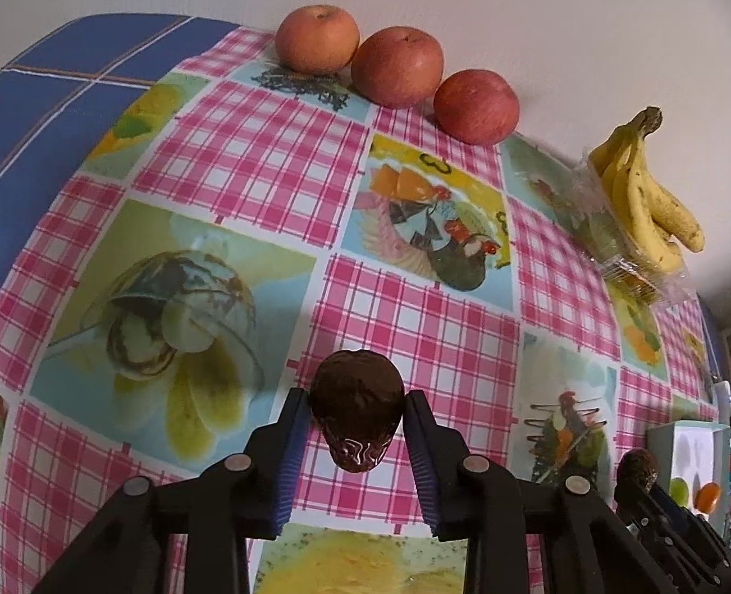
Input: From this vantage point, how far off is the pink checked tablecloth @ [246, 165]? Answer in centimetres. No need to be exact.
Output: 18 centimetres
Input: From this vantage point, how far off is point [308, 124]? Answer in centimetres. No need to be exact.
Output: 21 centimetres
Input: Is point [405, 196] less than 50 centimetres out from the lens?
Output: yes
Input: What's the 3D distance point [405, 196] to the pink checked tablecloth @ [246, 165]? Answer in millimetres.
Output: 99 millimetres
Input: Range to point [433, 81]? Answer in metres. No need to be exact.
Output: 0.24 metres
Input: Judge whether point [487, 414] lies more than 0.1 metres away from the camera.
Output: yes
